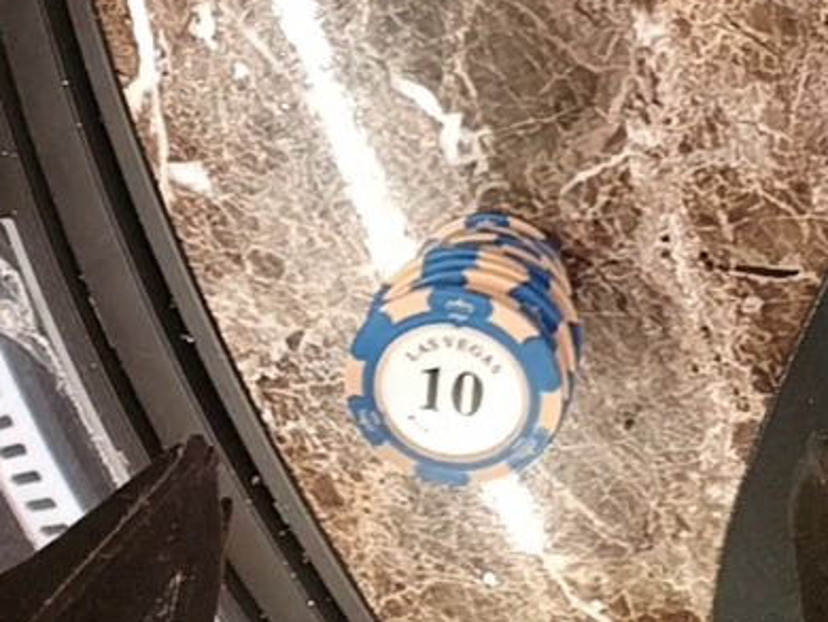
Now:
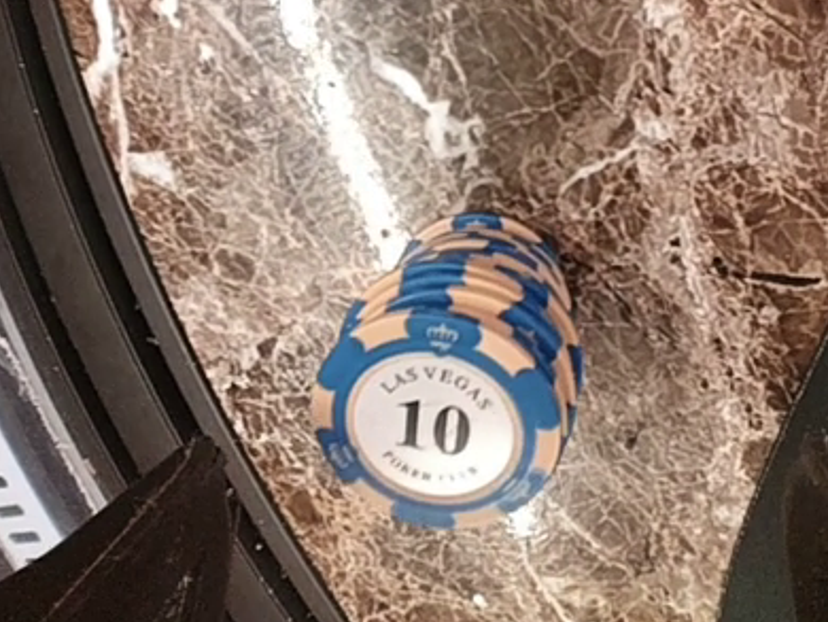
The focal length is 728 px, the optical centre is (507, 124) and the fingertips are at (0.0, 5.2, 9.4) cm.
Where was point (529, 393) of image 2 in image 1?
[535, 359]
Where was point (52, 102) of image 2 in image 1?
[94, 117]
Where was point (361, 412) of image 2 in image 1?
[388, 379]
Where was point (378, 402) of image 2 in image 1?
[404, 369]
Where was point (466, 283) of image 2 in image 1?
[479, 266]
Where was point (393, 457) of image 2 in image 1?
[416, 420]
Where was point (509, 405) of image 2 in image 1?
[517, 369]
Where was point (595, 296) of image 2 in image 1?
[594, 288]
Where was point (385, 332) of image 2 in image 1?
[410, 306]
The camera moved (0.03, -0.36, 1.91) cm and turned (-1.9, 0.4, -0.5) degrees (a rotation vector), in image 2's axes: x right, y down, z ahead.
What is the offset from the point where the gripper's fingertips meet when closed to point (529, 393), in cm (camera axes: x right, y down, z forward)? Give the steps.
In image 1: (535, 359)
Lens distortion: small
Corrected for the turn = (535, 359) rotated by (1.9, -0.4, 0.5) degrees = (528, 333)
Disparity in y = 333 - 393 = -60 px
Pixels from centre = 333 - 124 = 209 px
Depth = (focal length * move down - pixels from centre * move ahead) / disparity = (728 * (-0.36) - 209 * 1.91) / (-60) = (-262.08 - 399.19) / (-60) = -661.27 / (-60) = 11.0 cm
Right of the camera ~ 0.4 cm
Down from the camera ~ 4.3 cm
From the fingertips = (right, down, depth) - fingertips = (0.4, 4.3, 11.0) - (0.0, 5.2, 9.4) = (0.4, -0.9, 1.6) cm
Is that point where the fingertips would close? no
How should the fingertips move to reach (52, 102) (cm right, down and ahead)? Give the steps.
In image 1: (94, 117)
Lens distortion: too large to triangulate
Depth ~ 16.8 cm
Right of the camera ~ -12.1 cm
Down from the camera ~ -0.6 cm
From the fingertips = (right, down, depth) - fingertips = (-12.1, -0.6, 16.8) - (0.0, 5.2, 9.4) = (-12.1, -5.8, 7.4) cm
Is that point where the fingertips would close? no
